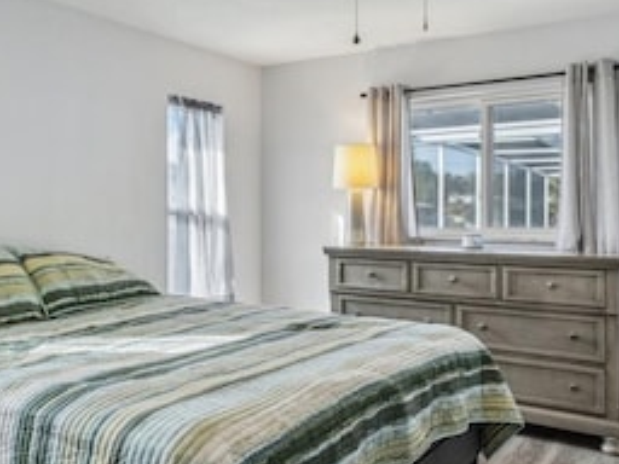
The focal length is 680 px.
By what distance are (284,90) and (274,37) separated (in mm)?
913

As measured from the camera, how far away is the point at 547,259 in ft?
13.7

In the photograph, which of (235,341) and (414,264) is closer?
(235,341)

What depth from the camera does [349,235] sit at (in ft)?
17.9

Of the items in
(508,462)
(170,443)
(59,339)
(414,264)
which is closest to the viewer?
(170,443)

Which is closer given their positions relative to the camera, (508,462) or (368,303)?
(508,462)

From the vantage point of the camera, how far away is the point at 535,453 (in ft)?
13.0

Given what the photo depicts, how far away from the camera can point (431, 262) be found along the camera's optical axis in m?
4.49

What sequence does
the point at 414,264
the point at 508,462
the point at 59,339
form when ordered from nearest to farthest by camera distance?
1. the point at 59,339
2. the point at 508,462
3. the point at 414,264

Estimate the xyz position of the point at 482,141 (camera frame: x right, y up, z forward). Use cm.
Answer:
(113, 63, 504)

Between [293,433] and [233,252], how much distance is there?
3.62 metres

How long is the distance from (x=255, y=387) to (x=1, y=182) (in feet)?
7.10

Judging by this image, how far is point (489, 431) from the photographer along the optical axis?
3128 mm

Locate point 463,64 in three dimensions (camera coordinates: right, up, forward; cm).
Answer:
(100, 116, 502)

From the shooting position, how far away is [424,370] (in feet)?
8.45

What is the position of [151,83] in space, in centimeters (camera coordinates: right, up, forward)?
(-110, 102, 452)

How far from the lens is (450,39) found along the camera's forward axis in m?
5.05

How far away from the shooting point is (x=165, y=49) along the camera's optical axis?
15.3ft

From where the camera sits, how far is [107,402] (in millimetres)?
1809

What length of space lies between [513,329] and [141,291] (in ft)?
7.19

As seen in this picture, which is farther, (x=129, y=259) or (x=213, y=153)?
(x=213, y=153)

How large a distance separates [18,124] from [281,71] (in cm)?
267

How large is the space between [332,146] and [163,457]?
4163mm
